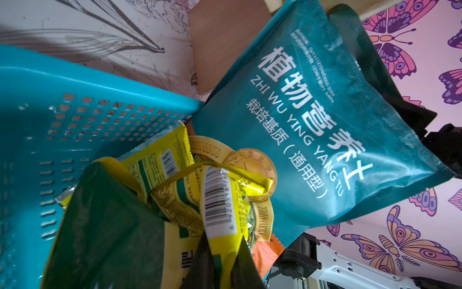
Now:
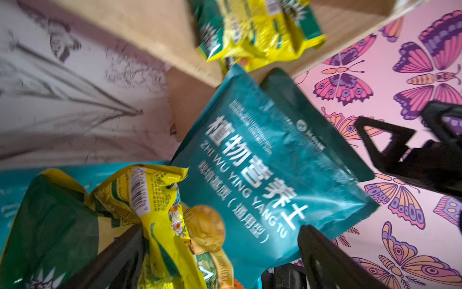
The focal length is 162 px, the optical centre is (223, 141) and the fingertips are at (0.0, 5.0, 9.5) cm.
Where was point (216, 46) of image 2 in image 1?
out of view
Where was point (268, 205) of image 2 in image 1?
[332, 157]
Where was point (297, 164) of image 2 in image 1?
[364, 117]
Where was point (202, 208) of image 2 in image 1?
[251, 152]
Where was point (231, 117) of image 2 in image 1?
[293, 49]
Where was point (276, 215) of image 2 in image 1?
[338, 170]
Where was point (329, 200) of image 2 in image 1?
[398, 162]
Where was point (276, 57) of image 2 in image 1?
out of view
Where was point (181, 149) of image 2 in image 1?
[222, 86]
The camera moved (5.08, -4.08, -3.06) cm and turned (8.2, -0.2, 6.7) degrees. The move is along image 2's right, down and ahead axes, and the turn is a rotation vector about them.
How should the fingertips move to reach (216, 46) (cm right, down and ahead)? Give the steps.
In image 1: out of view, so can't triangulate
Depth by eye: about 20.0 cm
Right of the camera: about -0.9 cm
Down from the camera: about -11.0 cm
Offset = (right, down, depth) - fingertips = (-0.9, -11.0, 20.0) - (0.0, 5.0, 9.5) = (-0.9, -16.0, 10.5) cm
Is that point where the fingertips would close? no
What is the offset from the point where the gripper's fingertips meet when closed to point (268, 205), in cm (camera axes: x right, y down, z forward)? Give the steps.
In image 1: (332, 157)
Lens distortion: small
With the camera's turn undone = (332, 157) rotated by (-8.2, 0.2, -6.7) degrees = (337, 168)
Shift in x = 337 - 268 = 69 px
Pixels from centre = 337 - 223 = 114 px
Depth = (focal length * move right - pixels from centre * move ahead) / shift = (162 * 5.08 - 114 * (-3.06)) / 69 = (822.96 - (-348.84)) / 69 = 1171.8 / 69 = 17.0 cm
Right of the camera: about 4.7 cm
Down from the camera: about 6.3 cm
Offset = (right, down, depth) - fingertips = (4.7, 6.3, 17.0) - (0.0, 5.0, 9.5) = (4.7, 1.3, 7.5) cm
Is that point where the fingertips would close? no
